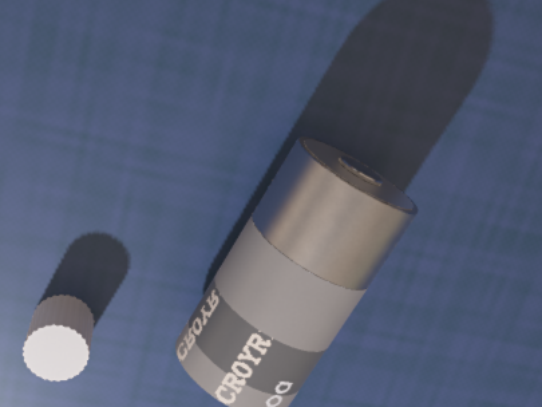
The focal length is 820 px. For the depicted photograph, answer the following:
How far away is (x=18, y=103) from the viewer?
19.5 centimetres

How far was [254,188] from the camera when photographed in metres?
0.21

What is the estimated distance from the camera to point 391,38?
20.0cm

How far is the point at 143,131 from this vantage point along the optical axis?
20.1 centimetres

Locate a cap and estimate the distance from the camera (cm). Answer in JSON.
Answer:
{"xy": [59, 338], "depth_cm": 20.1}

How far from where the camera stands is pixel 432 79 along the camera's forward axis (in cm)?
20.5

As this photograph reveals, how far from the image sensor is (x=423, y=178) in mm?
215

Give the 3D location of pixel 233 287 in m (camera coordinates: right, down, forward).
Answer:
(-0.009, 0.019, 0.192)

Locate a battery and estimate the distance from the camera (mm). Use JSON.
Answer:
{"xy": [292, 277], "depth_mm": 185}

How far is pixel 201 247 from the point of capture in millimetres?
214

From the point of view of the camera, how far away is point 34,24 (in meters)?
0.19
